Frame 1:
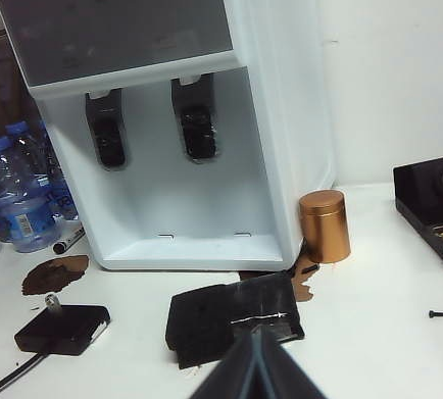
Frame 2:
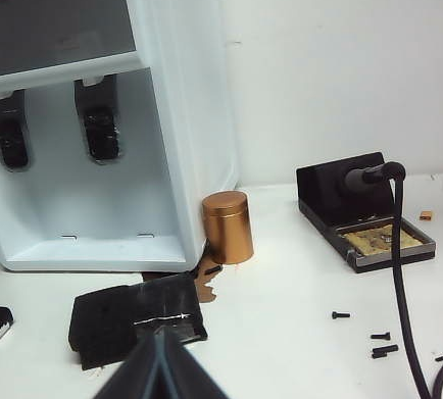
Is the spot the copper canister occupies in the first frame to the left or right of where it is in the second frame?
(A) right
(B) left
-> (A)
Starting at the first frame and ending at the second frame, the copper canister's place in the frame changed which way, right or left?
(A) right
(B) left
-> (B)
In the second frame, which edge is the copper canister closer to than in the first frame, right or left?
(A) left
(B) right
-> (A)
